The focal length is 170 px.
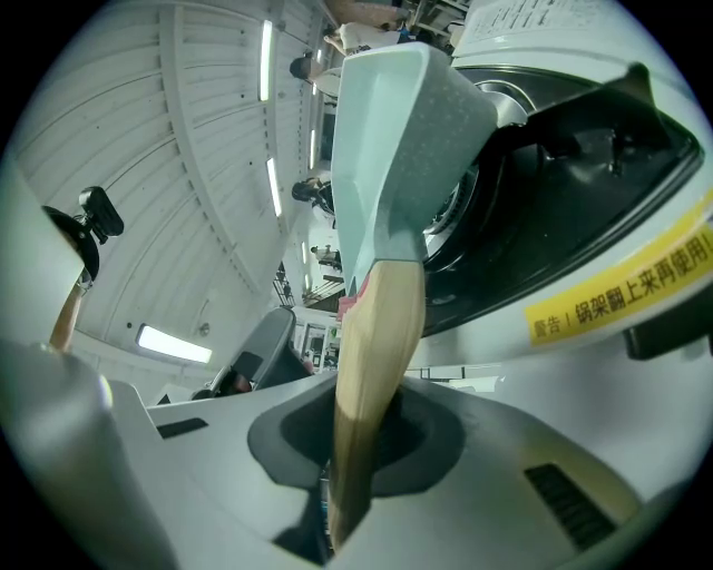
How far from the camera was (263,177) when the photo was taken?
3104 mm

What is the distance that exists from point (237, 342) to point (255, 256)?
208.4 cm

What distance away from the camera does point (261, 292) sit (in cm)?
403.2

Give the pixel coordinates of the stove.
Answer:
(578, 146)

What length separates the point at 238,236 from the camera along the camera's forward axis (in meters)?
2.823

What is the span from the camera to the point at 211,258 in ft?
7.157

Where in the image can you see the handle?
(373,366)

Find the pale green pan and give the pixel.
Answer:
[390,146]

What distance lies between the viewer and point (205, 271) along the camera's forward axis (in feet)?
6.887

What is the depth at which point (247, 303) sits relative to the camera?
366.6 centimetres

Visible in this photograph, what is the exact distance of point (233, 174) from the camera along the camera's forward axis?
2145 mm

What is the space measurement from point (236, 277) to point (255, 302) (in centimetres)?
103.8

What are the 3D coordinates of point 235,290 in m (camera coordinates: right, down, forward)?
(-2.595, 0.102, 3.069)

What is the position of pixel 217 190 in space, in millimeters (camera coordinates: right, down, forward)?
(-2185, -1471, 1929)

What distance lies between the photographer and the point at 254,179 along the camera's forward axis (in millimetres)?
2810
